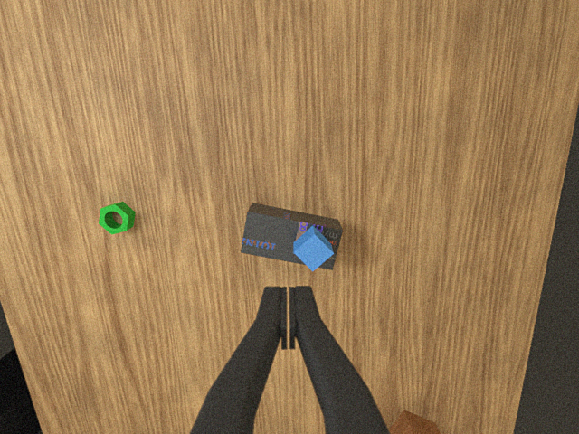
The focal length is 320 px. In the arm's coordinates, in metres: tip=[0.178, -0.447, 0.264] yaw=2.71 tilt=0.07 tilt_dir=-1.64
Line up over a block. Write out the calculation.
Block: pixel (313, 248)
Going straight down, the gripper lands at: (292, 190)
Offset right in the picture ≈ 0.020 m
Offset up in the picture ≈ -0.044 m
Picture right, in the arm's axes = (cos(yaw), sin(yaw)) = (cos(2.71), sin(2.71)) = (-0.908, 0.418)
Picture up, in the arm's axes = (-sin(yaw), cos(yaw)) = (-0.418, -0.908)
Move = offset right × picture right + offset up × picture up = 0.020 × (-0.908, 0.418) + (-0.044) × (-0.418, -0.908) = (0.000, 0.048) m
New position = tip + move = (0.178, -0.447) + (0.000, 0.048) = (0.178, -0.399) m
Distance to move = √(0.000² + 0.048²) = 0.048 m
Lined up to begin with (within 0.02 m)? 0.048 ≥ 0.02, so no
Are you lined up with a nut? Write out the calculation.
Nut: pixel (111, 222)
Going straight down, the gripper lands at: (292, 190)
Offset right in the picture ≈ -0.211 m
Offset up in the picture ≈ -0.036 m
Picture right, in the arm's axes = (cos(yaw), sin(yaw)) = (cos(2.71), sin(2.71)) = (-0.908, 0.418)
Picture up, in the arm's axes = (-sin(yaw), cos(yaw)) = (-0.418, -0.908)
Move = offset right × picture right + offset up × picture up = -0.211 × (-0.908, 0.418) + (-0.036) × (-0.418, -0.908) = (0.207, -0.056) m
New position = tip + move = (0.178, -0.447) + (0.207, -0.056) = (0.385, -0.503) m
Distance to move = √(0.207² + (-0.056)²) = 0.214 m
Lined up (within 0.02 m)? 0.214 ≥ 0.02, so no
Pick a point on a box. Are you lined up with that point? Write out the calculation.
Box: pixel (282, 232)
Going straight down, the gripper lands at: (292, 190)
Offset right in the picture ≈ -0.011 m
Offset up in the picture ≈ -0.037 m
Picture right, in the arm's axes = (cos(yaw), sin(yaw)) = (cos(2.71), sin(2.71)) = (-0.908, 0.418)
Picture up, in the arm's axes = (-sin(yaw), cos(yaw)) = (-0.418, -0.908)
Move = offset right × picture right + offset up × picture up = -0.011 × (-0.908, 0.418) + (-0.037) × (-0.418, -0.908) = (0.025, 0.029) m
New position = tip + move = (0.178, -0.447) + (0.025, 0.029) = (0.203, -0.418) m
Distance to move = √(0.025² + 0.029²) = 0.038 m
Lined up (within 0.02 m)? 0.038 ≥ 0.02, so no
